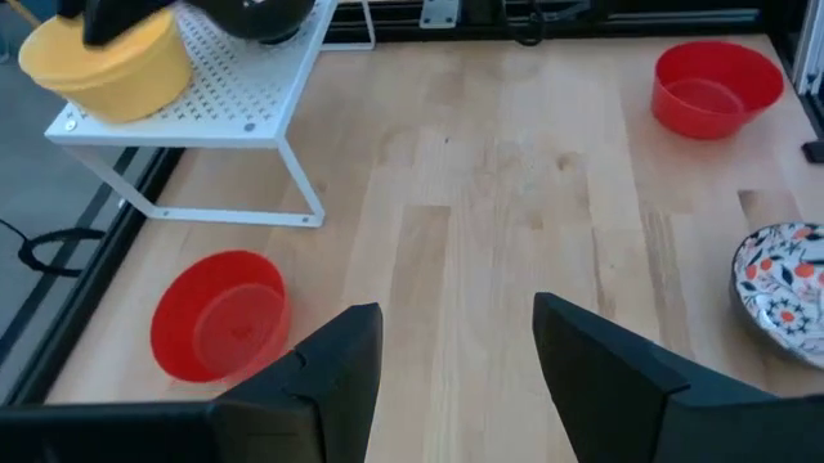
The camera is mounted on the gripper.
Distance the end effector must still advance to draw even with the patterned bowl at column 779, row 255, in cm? Around 21.5 cm forward.
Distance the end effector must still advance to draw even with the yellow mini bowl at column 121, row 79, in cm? Around 23.7 cm forward.
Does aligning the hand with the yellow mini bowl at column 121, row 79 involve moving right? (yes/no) No
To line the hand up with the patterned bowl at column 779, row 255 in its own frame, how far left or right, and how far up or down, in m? Go 0.286 m to the right and 0.074 m down.
